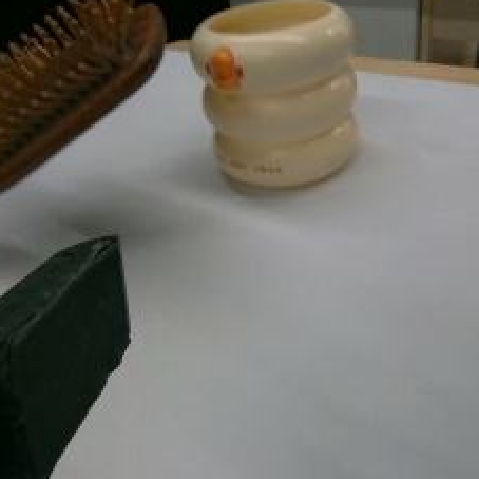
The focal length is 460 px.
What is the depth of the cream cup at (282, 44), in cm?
27.3
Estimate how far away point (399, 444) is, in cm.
16.5
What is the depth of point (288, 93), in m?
0.27
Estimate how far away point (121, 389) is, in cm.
19.7
